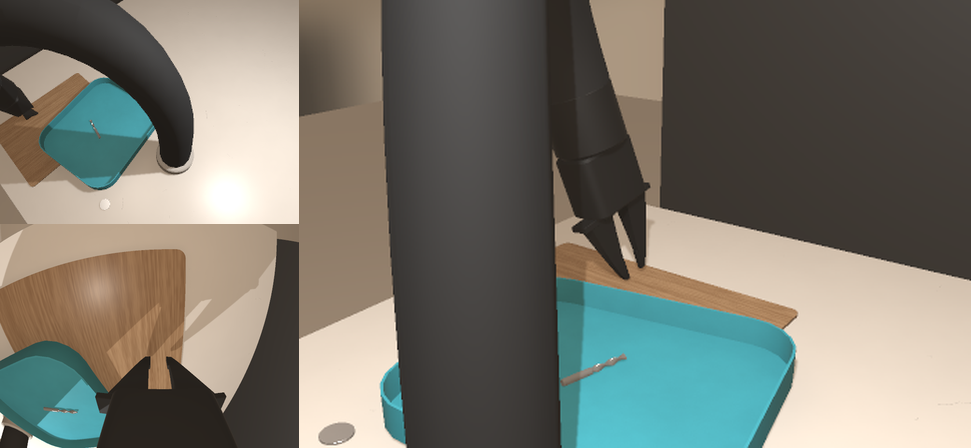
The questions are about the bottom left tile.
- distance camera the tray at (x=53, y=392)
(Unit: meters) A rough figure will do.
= 0.16
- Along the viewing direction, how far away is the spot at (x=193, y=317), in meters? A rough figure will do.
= 0.16
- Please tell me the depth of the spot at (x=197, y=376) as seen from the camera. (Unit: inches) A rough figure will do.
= 9
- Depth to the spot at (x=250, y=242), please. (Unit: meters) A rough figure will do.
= 0.12
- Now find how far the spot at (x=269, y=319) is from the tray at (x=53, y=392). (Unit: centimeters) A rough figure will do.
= 49
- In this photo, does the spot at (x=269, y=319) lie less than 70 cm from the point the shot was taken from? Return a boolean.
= True
